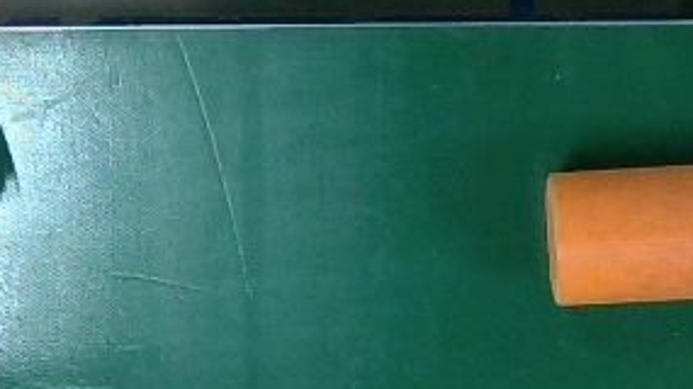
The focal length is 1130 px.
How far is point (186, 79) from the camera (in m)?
0.403
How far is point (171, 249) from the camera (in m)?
0.415
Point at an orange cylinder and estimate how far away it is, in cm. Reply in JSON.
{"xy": [682, 232], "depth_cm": 37.7}
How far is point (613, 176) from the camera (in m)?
0.388
